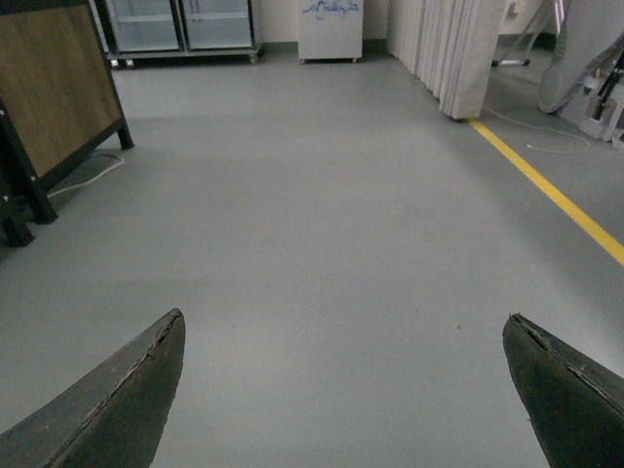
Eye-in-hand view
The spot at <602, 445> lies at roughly 7.0 centimetres from the camera.
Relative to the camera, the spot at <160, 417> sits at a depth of 8.6 centimetres.
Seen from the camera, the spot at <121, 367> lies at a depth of 7.5 centimetres.
